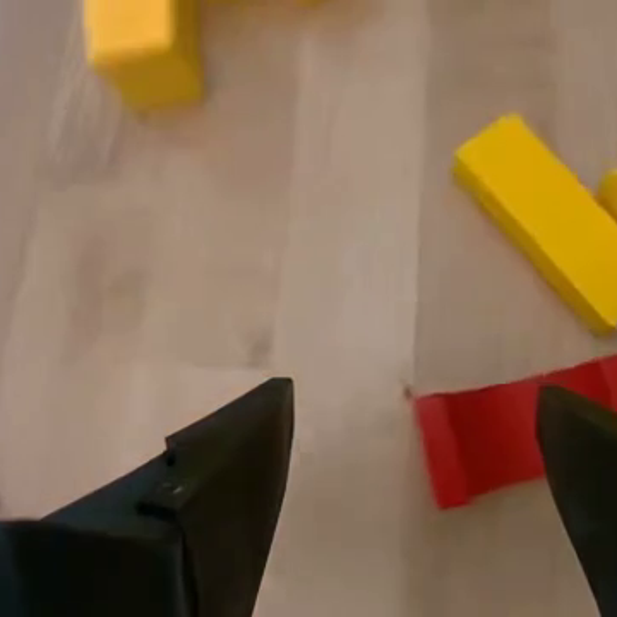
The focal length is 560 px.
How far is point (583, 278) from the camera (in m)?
0.170
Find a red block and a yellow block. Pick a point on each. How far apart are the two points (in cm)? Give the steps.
Red block: pixel (477, 422), depth ≈ 16.7 cm
Yellow block: pixel (605, 276), depth ≈ 17.0 cm
Gap across the image ≈ 5.9 cm
Depth gap = 17.0 − 16.7 = 0.3 cm
Distance = √(gap across the image² + depth gap²) = √(5.9² + 0.3²) = 5.9 cm
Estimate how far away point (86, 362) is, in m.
0.190
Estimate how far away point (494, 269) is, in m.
0.189
